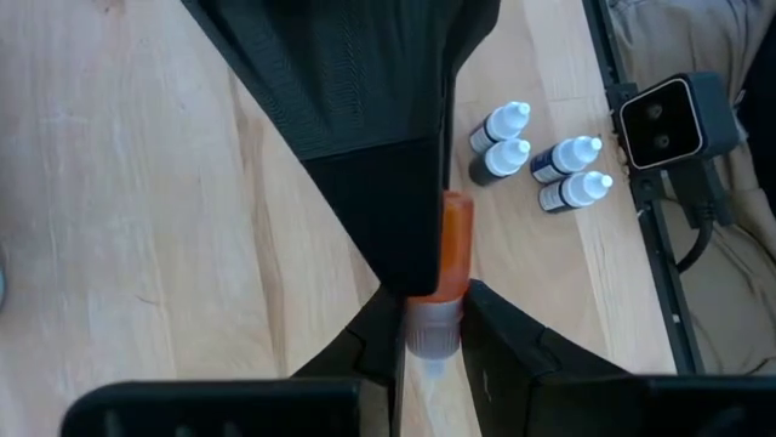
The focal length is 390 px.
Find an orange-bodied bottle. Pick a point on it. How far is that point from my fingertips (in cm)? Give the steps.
Where the fingertips would meet: at (427, 291), depth ≈ 11.0 cm
Orange-bodied bottle: at (451, 248), depth ≈ 8.7 cm
Ahead = object depth - fingertip depth = 8.7 - 11.0 = -2.3 cm
Right of the fingertips ≈ 0.3 cm
Down from the fingertips ≈ -1.3 cm
Distance = √(ahead² + right² + down²) = √((-2.3)² + 0.3² + (-1.3)²) = 2.7 cm
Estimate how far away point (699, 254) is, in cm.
24.0
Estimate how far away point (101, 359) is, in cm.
18.2
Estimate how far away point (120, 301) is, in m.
0.187
